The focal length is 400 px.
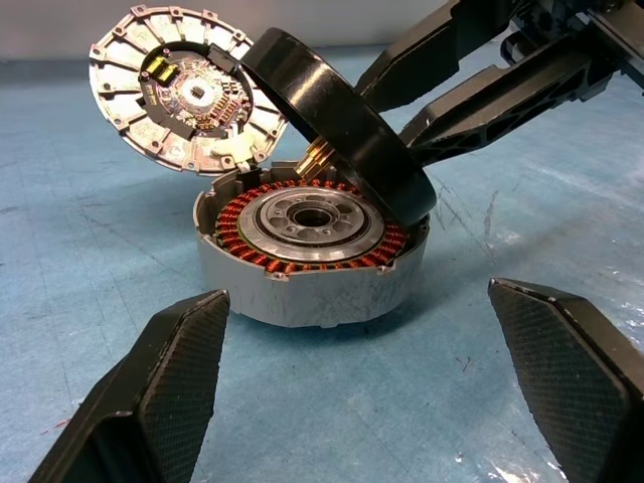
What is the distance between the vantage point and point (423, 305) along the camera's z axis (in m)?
0.17

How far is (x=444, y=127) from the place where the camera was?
134mm

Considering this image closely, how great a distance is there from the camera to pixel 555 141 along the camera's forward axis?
1.072 feet

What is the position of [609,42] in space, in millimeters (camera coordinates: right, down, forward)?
(87, -62, 120)

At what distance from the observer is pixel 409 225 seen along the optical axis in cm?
14.5

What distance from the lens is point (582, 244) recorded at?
20.7 cm

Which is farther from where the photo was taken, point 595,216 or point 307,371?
point 595,216

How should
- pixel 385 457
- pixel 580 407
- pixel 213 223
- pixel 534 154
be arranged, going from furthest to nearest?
1. pixel 534 154
2. pixel 213 223
3. pixel 385 457
4. pixel 580 407

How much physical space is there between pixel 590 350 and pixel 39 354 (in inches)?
6.47

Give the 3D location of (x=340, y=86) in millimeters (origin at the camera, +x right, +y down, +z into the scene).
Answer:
(5, -47, 118)

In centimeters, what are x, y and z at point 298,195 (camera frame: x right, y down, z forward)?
(-1.1, -2.2, 17.9)

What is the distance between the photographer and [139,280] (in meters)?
0.17

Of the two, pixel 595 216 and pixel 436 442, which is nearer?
pixel 436 442

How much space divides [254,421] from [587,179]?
27.1 centimetres

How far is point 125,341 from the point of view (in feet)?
0.48

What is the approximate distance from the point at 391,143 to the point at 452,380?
83 mm

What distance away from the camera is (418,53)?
15.6cm

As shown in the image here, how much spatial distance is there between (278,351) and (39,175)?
203mm

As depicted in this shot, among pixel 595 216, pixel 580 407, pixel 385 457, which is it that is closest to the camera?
pixel 580 407

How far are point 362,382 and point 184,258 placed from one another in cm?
10.3

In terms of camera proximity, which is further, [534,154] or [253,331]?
[534,154]

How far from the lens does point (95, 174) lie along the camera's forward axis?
24.9 centimetres

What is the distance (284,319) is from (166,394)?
0.07 meters
